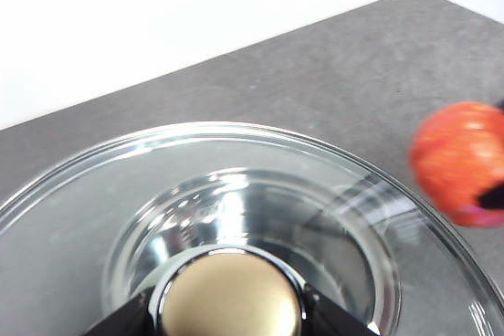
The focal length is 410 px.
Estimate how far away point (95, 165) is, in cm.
19.8
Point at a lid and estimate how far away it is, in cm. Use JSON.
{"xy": [77, 242], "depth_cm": 19.0}
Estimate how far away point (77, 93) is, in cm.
73.1
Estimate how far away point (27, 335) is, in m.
0.18
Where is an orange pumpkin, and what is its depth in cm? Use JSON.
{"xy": [462, 151], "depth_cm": 25.8}
